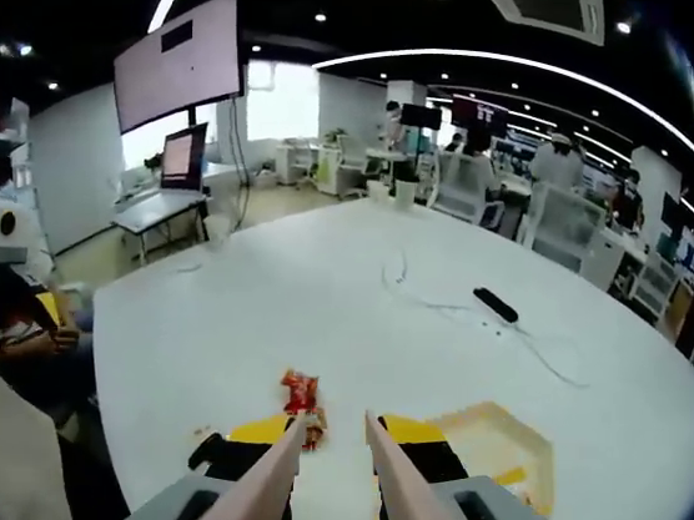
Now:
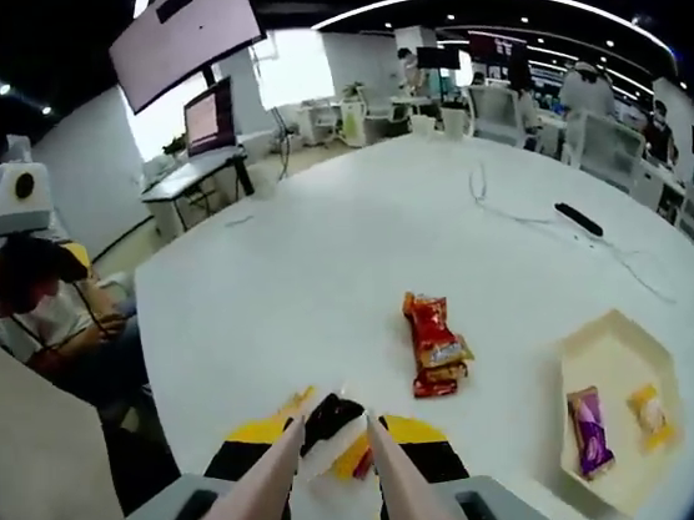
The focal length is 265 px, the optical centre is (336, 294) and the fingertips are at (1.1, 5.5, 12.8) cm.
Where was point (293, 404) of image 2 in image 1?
[195, 437]
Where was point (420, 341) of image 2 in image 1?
[289, 407]
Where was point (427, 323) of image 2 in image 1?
[295, 395]
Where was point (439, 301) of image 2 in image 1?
[312, 379]
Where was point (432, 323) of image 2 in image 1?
[297, 396]
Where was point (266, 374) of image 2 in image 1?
[182, 410]
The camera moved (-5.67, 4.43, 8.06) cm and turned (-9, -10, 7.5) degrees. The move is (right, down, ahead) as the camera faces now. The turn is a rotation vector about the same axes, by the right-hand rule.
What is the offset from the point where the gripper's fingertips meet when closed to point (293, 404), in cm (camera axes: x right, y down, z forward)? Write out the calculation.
In image 1: (195, 437)
Lens distortion: too large to triangulate
Depth ≈ 19.7 cm
Right of the camera ≈ -3.4 cm
Down from the camera ≈ 8.8 cm
From the fingertips = (right, down, depth) − fingertips = (-3.4, 8.8, 19.7) − (1.1, 5.5, 12.8) = (-4.5, 3.3, 6.9) cm
Would closing now pinch that exact spot? no
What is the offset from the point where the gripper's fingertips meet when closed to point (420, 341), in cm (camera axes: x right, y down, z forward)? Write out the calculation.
In image 1: (289, 407)
Lens distortion: too large to triangulate
Depth ≈ 20.1 cm
Right of the camera ≈ 6.6 cm
Down from the camera ≈ 3.7 cm
From the fingertips = (right, down, depth) − fingertips = (6.6, 3.7, 20.1) − (1.1, 5.5, 12.8) = (5.5, -1.8, 7.3) cm
Would closing now pinch that exact spot? no
